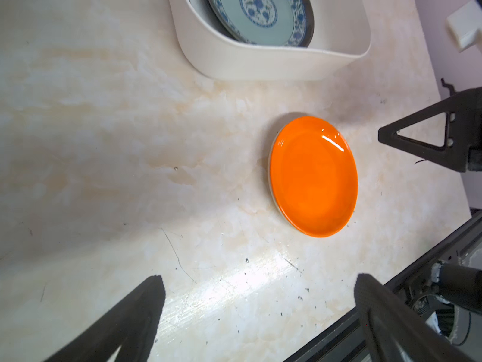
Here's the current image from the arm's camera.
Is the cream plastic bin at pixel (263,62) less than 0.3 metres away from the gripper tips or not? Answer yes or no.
Yes.
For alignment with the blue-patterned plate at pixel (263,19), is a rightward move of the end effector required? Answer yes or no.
Yes.
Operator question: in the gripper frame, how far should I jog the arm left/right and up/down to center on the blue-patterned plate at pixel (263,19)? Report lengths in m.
0.01 metres right / 0.14 metres up.
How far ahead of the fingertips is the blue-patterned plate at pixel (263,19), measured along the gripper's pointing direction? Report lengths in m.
0.29 metres.
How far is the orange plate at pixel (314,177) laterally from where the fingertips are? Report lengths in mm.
87 millimetres right.
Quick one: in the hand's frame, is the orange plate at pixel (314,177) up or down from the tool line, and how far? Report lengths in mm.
49 millimetres down.
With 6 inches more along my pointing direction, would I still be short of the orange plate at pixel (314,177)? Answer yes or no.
Yes.
